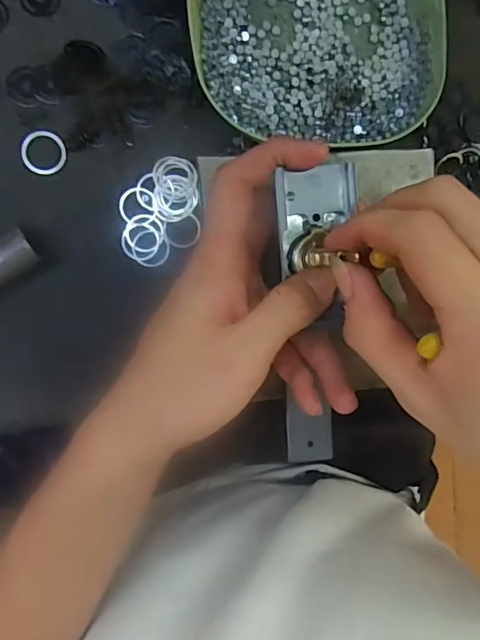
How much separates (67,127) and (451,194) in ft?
0.76

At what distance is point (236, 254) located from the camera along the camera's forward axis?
245mm

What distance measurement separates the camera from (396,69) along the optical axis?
327mm

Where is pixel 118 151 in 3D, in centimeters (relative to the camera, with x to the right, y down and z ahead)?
(-7.4, -10.4, 32.5)

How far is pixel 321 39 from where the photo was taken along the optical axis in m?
0.32

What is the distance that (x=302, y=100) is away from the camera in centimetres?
32.5

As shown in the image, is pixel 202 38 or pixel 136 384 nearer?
pixel 136 384

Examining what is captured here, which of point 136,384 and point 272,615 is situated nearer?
point 136,384

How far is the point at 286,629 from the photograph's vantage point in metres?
0.29

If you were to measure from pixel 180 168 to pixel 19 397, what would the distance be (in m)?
0.18

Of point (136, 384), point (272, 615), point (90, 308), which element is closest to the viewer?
point (136, 384)

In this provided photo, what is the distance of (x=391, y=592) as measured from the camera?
1.043 ft

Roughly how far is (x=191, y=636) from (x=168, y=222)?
0.774ft

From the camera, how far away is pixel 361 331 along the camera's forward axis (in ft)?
0.72

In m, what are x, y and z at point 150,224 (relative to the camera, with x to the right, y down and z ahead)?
(-0.055, -0.060, 0.332)

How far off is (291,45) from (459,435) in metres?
0.25

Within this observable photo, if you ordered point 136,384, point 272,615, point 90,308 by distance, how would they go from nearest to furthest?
point 136,384, point 272,615, point 90,308

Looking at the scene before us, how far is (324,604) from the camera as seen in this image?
1.015ft

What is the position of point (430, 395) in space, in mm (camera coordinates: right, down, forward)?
(75, 30, 209)

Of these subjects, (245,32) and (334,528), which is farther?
(334,528)

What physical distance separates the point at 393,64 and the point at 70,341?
0.888 ft

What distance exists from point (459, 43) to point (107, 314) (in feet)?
0.94

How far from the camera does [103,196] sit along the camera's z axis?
32.8 cm
